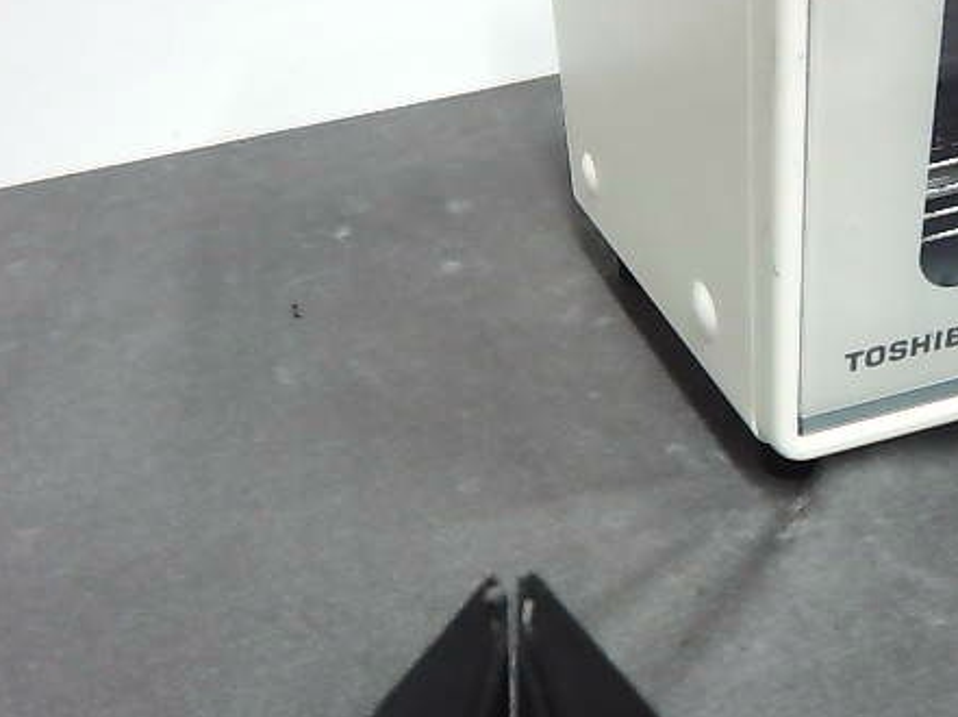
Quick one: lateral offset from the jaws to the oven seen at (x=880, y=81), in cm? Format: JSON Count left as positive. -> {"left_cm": -8.4}
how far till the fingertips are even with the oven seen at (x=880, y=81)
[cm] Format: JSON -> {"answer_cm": 12.1}
